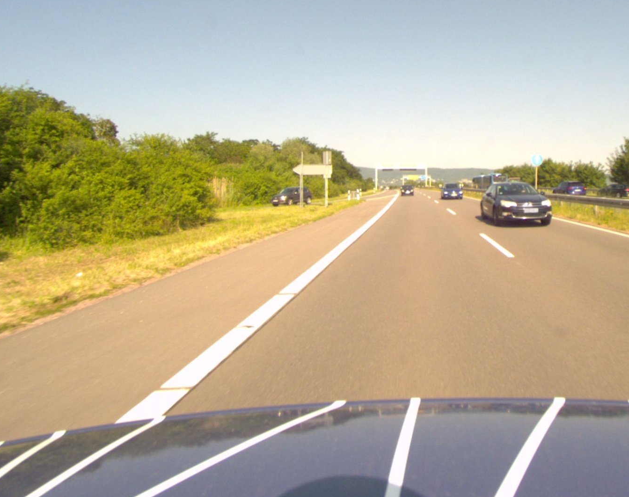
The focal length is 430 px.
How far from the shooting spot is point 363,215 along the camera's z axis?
22811mm

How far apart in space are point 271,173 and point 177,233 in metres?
30.7

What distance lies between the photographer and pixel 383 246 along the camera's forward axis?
1126 centimetres

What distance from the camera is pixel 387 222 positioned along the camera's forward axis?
17905 mm

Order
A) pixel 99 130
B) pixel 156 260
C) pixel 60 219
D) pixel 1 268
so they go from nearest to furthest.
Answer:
pixel 156 260, pixel 1 268, pixel 60 219, pixel 99 130

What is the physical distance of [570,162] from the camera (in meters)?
60.1

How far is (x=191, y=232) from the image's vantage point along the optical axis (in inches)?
712

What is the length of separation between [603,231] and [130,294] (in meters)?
11.8

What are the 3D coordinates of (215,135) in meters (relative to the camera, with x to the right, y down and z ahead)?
(-16.05, -19.75, 77.85)

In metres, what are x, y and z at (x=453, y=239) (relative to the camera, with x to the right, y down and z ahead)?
(3.98, -0.21, 11.59)

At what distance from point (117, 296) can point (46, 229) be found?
25.2 feet

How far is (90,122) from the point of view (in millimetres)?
64152

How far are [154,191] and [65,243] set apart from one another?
3.33m

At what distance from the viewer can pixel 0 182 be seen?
15.4 metres

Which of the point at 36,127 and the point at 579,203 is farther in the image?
the point at 36,127

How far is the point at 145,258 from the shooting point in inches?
508

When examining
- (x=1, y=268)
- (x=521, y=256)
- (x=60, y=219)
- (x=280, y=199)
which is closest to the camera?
(x=521, y=256)

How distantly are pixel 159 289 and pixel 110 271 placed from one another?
12.4 ft

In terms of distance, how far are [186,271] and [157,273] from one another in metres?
0.58

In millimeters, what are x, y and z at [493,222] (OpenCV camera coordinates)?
(6813, -873, 15103)

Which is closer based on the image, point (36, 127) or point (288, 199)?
point (36, 127)

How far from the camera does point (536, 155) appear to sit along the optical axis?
2373 cm

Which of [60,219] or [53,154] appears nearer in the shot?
[60,219]
